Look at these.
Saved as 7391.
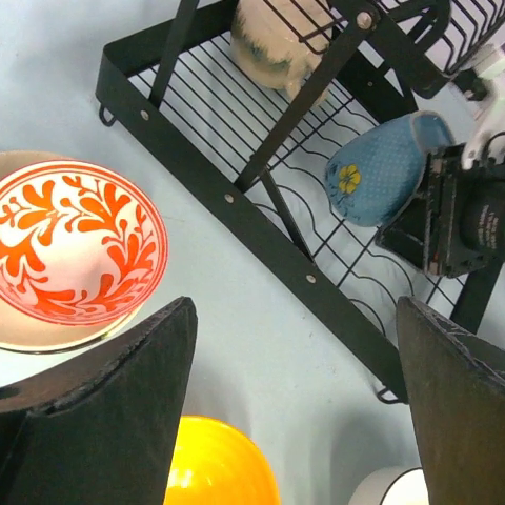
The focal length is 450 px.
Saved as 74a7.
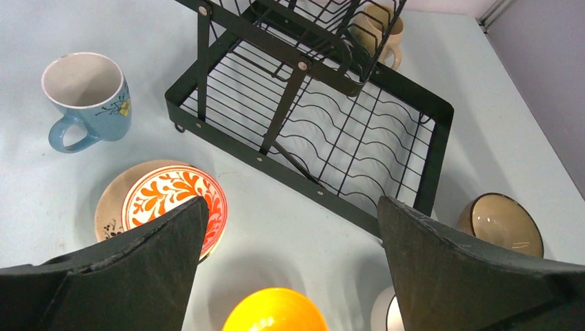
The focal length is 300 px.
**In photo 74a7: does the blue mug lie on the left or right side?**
Left.

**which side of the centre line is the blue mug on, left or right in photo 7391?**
Right.

